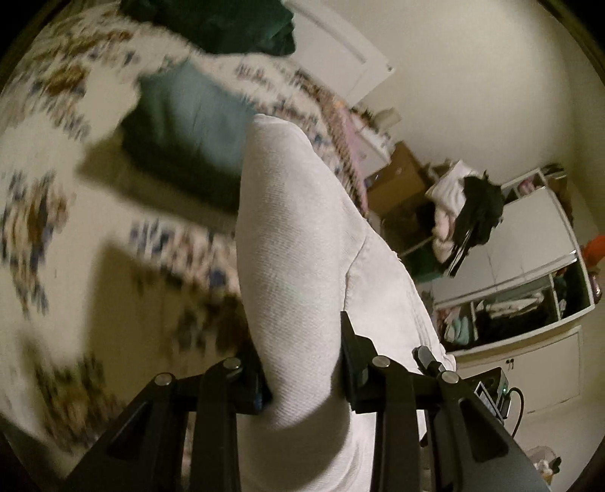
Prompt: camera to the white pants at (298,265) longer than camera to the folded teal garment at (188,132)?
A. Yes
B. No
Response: B. No

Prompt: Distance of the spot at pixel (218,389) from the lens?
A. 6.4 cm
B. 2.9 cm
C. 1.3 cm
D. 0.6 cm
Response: A. 6.4 cm

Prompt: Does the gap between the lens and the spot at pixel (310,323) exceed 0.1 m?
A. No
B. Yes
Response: A. No

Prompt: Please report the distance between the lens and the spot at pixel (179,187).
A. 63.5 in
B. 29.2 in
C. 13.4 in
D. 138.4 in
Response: C. 13.4 in

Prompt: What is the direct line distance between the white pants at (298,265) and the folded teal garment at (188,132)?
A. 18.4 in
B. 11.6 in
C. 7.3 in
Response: B. 11.6 in

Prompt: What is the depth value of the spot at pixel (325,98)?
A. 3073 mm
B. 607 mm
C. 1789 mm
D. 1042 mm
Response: D. 1042 mm

